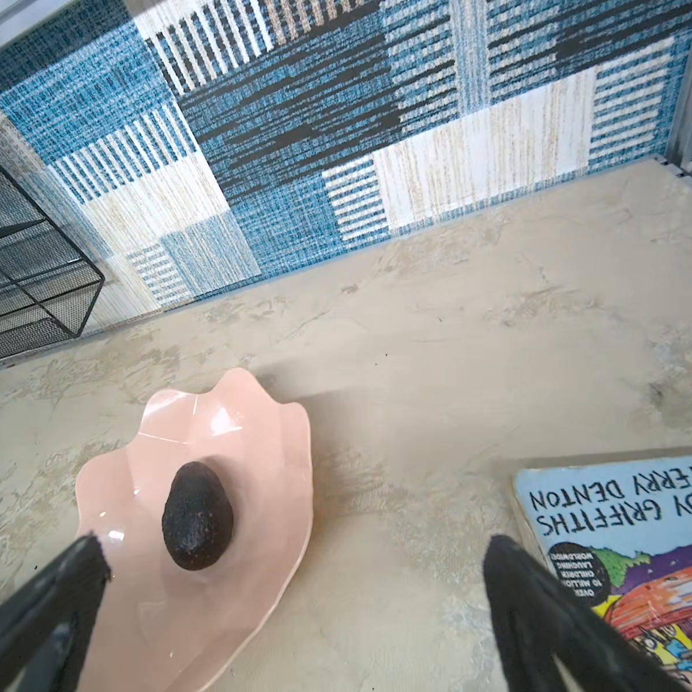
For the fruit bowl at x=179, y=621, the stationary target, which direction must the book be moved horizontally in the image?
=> Left
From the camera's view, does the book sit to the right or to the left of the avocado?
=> Right
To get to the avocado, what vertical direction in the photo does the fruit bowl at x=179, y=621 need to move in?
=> Up
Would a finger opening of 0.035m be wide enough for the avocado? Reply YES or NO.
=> NO
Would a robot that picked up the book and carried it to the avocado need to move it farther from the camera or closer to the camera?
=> Farther
